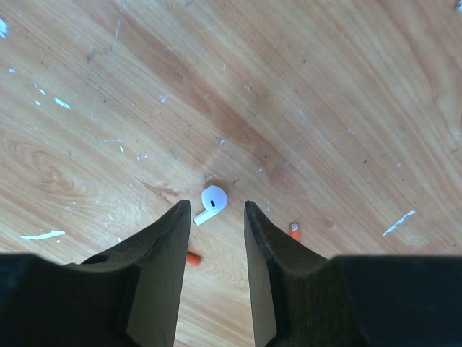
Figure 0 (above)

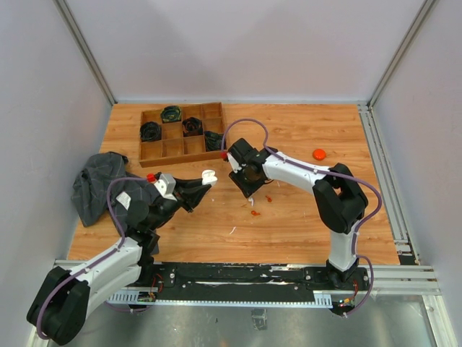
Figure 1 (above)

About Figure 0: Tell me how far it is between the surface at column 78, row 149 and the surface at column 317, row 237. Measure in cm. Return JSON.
{"answer_cm": 16.6}
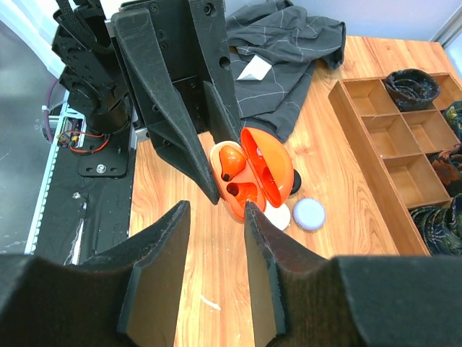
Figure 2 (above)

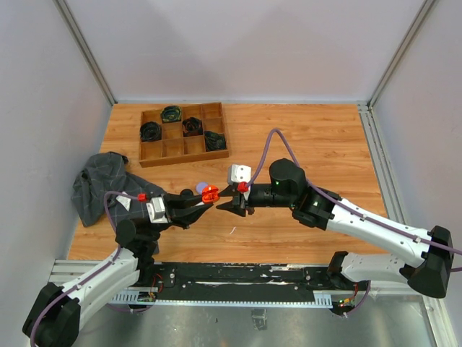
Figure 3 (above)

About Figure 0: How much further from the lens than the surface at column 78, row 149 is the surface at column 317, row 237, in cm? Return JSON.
{"answer_cm": 3.4}
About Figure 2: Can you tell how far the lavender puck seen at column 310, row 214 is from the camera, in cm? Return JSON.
{"answer_cm": 42.1}
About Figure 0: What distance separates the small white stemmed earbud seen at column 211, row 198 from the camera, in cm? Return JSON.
{"answer_cm": 17.6}
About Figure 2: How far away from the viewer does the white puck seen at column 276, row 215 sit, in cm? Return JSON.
{"answer_cm": 41.3}
